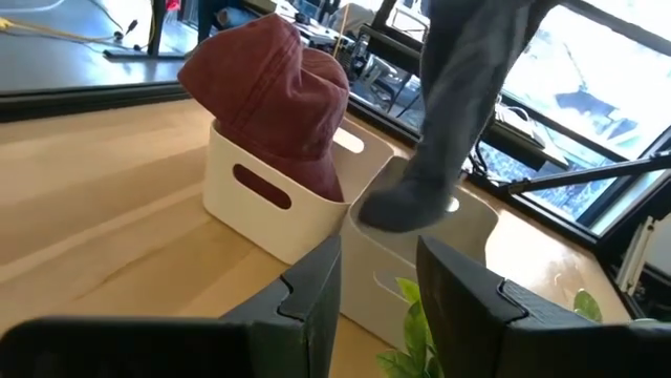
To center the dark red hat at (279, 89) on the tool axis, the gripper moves 59 mm to the left and 39 mm up.
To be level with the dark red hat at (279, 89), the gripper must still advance 189 mm.
